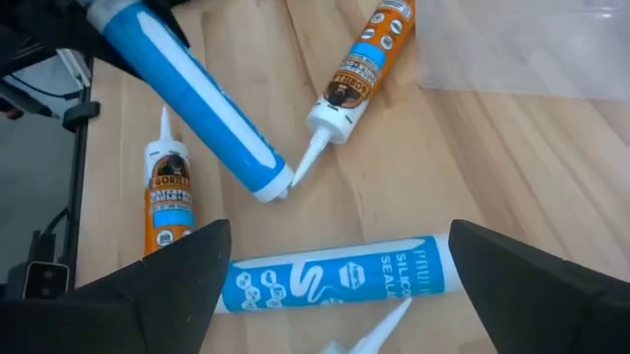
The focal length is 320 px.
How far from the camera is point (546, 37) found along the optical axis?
287 mm

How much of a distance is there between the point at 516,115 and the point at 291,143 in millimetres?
240

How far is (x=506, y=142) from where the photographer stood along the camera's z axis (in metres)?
0.32

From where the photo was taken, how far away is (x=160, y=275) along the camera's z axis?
0.217ft

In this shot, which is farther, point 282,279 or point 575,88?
point 575,88

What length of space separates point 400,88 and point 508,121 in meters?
0.12

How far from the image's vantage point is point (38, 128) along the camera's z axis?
1.81 m

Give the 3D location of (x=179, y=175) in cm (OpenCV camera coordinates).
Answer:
(-14.5, -0.3, 35.0)

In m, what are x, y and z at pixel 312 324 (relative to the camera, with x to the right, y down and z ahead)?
(0.001, 0.134, 0.293)

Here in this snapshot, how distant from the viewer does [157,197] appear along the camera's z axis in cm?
33.1

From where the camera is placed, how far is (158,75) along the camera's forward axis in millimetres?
264

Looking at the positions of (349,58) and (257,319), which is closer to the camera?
(257,319)

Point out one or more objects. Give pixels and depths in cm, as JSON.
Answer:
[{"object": "blue-and-white silicone tube", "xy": [334, 275], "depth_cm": 26.1}]

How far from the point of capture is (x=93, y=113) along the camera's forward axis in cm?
46.6

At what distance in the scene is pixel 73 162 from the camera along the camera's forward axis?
444 mm

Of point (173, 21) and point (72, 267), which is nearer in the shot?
point (173, 21)

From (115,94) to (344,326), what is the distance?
46.0 centimetres

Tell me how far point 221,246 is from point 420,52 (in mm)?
311
